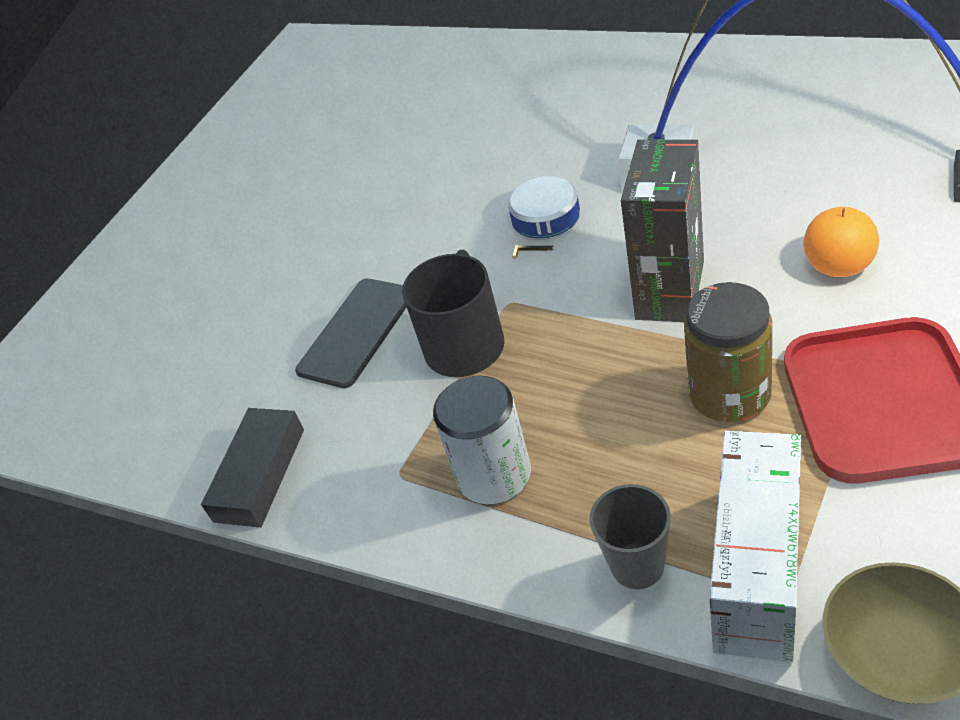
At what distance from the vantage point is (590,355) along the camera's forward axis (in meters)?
1.069

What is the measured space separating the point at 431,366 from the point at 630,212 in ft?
0.899

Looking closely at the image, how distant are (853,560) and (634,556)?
194mm

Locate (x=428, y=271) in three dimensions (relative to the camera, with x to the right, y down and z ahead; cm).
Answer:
(-5.5, -9.5, 108.4)

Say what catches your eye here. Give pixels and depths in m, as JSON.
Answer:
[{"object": "mug", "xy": [460, 329], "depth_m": 1.034}, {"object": "bowl", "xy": [897, 631], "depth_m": 0.800}]

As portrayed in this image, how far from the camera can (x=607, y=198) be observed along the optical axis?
1242 mm

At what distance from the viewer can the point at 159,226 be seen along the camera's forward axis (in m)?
1.392

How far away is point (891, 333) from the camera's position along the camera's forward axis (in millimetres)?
1005

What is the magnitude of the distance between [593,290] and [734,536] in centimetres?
41.7

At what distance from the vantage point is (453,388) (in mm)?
924

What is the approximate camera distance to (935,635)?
792 mm

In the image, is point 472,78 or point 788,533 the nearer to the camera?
point 788,533

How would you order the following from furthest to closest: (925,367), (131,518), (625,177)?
(625,177), (131,518), (925,367)

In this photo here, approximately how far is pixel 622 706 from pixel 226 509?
101.1 centimetres

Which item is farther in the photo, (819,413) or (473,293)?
(473,293)

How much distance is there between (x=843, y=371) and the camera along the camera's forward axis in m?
0.984

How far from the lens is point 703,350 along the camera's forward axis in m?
0.908

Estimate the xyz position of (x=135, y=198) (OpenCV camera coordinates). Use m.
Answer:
(-0.496, -0.232, 1.452)
